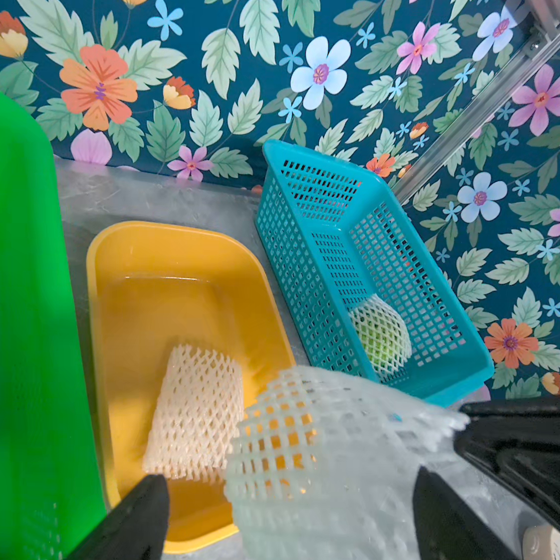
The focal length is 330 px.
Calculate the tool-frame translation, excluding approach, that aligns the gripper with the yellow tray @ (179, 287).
left: 5.0 in, down: 2.5 in
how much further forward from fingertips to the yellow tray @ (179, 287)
10.4 in
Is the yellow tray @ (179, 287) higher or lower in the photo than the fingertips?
higher
